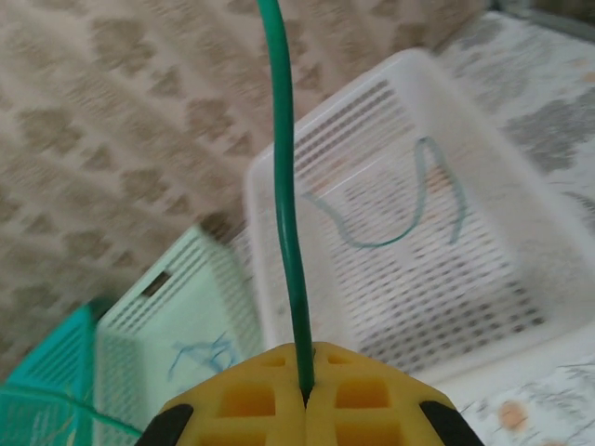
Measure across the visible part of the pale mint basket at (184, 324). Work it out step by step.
Actual span ~ 26.3 cm
Opposite edges: (95, 375), (245, 277)
Span in the image = sqrt((245 - 95)**2 + (375 - 277)**2) = 179 px
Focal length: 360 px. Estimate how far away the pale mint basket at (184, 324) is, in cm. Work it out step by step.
Depth = focal length * actual span / span in the image = 360 * 26.3 / 179 = 52.9 cm
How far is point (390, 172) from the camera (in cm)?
47.2
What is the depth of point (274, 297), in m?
0.371
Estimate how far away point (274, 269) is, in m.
0.398
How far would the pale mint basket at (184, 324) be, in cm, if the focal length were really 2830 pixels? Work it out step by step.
Depth = focal length * actual span / span in the image = 2830 * 26.3 / 179 = 415.8 cm
